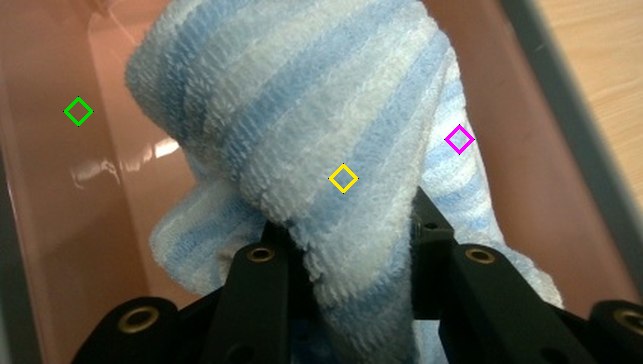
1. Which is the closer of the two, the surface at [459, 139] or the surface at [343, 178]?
That would be the surface at [343, 178].
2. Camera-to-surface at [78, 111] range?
Around 6.0 inches.
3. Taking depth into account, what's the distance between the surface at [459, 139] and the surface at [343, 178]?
It's about 2.3 inches.
